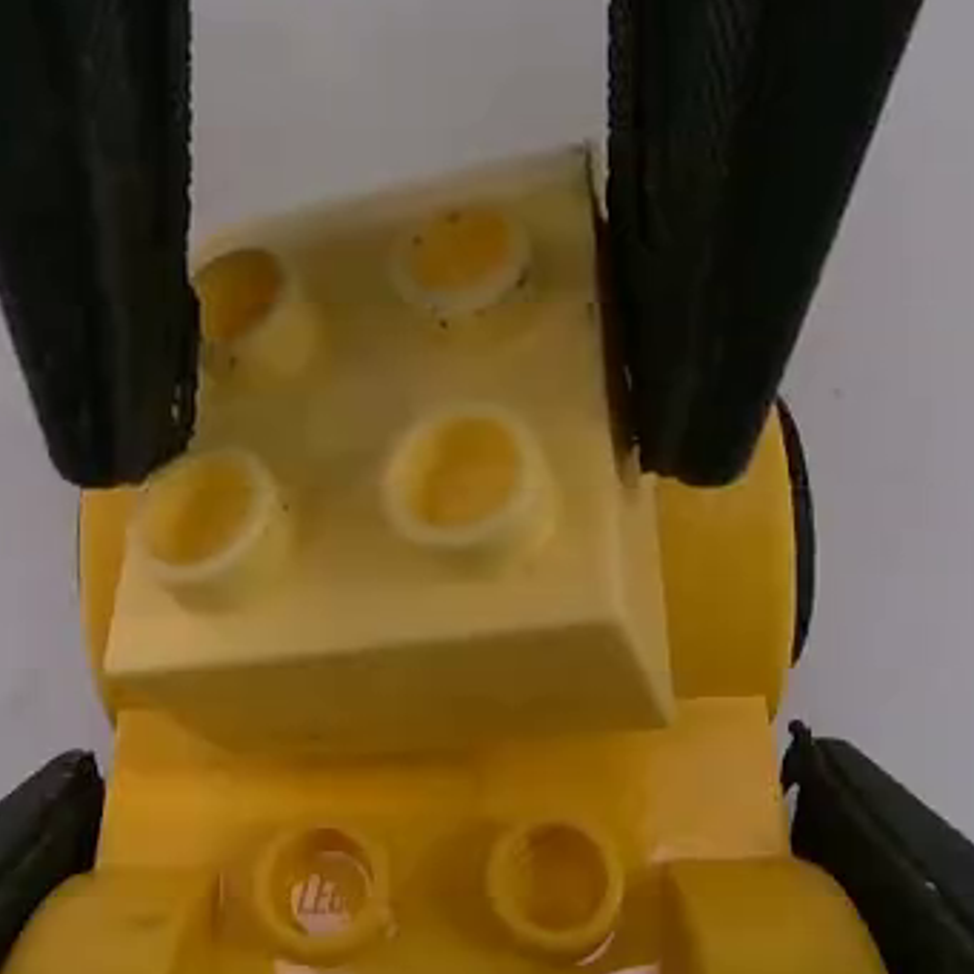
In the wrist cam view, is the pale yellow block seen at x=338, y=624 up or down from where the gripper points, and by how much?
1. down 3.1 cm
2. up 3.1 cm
2
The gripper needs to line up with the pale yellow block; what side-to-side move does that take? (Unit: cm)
Left 0.7 cm.
